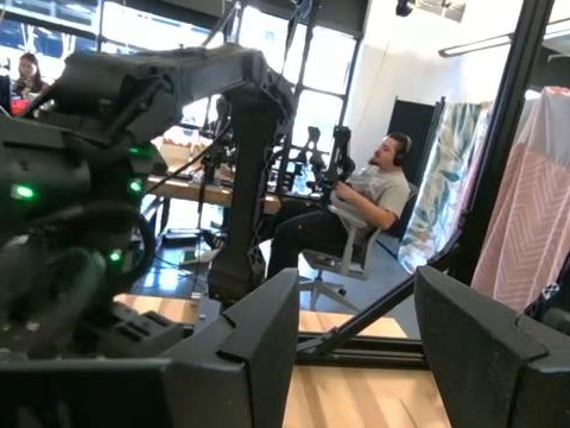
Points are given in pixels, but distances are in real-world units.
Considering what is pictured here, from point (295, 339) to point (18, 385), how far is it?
66 millimetres

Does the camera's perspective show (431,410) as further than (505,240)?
No

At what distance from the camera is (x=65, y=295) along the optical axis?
289mm

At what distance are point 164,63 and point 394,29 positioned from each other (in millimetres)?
4587

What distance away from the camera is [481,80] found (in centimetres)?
414.2

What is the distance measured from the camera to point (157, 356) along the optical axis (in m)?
0.309

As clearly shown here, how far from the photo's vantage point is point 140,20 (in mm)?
3805

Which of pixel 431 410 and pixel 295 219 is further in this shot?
pixel 295 219

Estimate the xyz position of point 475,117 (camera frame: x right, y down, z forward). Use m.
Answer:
(1.709, -0.868, 3.299)

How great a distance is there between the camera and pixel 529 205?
2378mm

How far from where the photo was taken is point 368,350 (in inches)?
26.66

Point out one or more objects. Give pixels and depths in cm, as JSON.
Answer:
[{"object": "seated person", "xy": [365, 201], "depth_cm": 222.3}]

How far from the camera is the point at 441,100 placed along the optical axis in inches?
167.16

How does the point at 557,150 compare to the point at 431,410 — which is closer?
the point at 431,410

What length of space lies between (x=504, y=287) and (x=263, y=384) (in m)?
2.879

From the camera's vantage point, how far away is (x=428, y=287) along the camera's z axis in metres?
0.090

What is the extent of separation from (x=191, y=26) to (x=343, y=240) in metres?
2.809

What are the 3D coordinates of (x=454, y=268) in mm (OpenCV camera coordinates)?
(290, 93, 633)
